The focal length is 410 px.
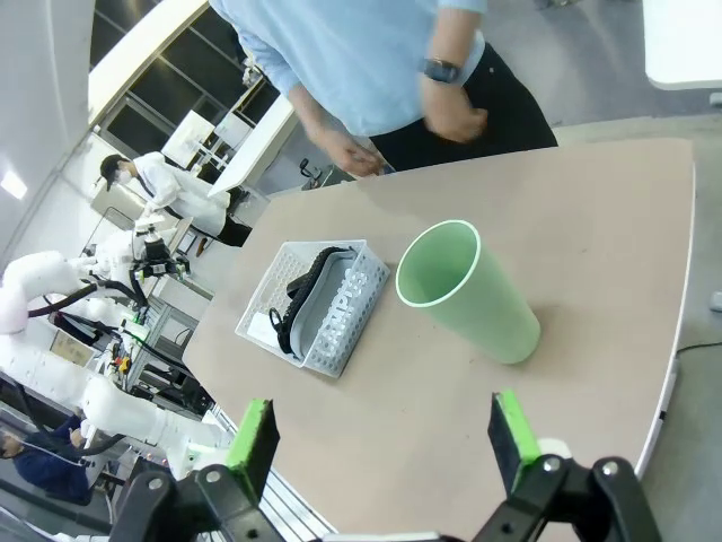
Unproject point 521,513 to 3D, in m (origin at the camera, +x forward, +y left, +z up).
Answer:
(0.086, -0.039, -0.058)

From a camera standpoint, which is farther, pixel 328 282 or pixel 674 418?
pixel 674 418

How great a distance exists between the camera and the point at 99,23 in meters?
3.943

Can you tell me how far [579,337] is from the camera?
1.219 ft

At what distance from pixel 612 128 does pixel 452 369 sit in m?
1.621

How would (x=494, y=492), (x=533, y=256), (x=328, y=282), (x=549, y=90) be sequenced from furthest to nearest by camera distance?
(x=549, y=90)
(x=328, y=282)
(x=533, y=256)
(x=494, y=492)

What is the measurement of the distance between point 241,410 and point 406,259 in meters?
0.541

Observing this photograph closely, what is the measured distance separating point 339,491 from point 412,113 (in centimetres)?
62.9

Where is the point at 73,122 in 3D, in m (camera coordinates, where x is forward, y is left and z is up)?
(3.524, 3.286, 1.767)

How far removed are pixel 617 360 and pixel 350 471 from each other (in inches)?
13.63

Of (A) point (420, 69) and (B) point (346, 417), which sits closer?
(B) point (346, 417)

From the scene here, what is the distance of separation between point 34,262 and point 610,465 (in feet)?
3.519

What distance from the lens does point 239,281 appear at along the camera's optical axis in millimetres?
1094

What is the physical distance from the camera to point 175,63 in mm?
4868

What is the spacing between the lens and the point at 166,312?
2.201 metres

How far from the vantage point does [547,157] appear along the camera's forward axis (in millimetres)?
521

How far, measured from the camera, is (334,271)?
0.614 meters

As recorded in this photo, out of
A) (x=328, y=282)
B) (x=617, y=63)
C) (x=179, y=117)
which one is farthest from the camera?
(x=179, y=117)

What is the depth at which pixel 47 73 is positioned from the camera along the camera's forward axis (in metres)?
2.207

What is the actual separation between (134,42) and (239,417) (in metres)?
5.893

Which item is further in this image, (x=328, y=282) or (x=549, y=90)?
(x=549, y=90)

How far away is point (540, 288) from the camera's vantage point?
1.421ft

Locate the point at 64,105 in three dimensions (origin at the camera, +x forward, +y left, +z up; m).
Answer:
(2.985, 2.968, 1.715)
